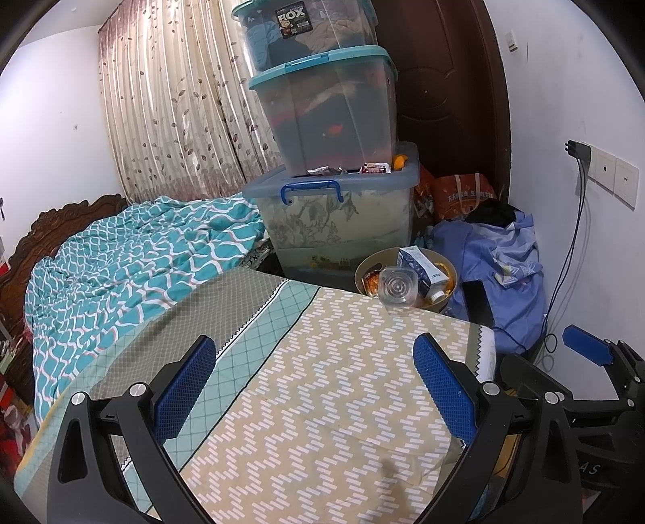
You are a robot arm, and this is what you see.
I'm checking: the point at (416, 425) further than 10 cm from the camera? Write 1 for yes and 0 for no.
1
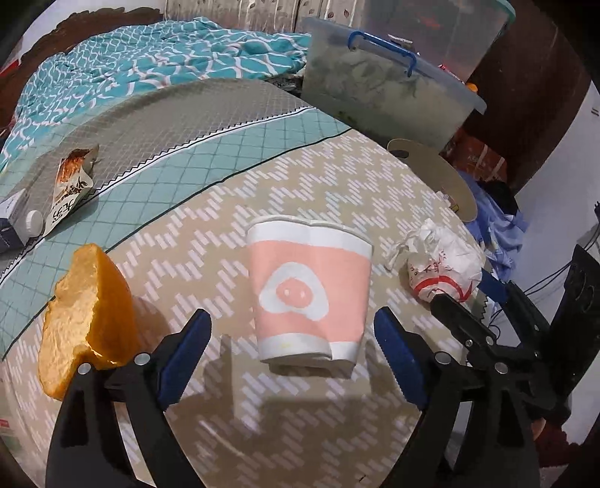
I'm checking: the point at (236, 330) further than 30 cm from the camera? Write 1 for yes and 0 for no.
0
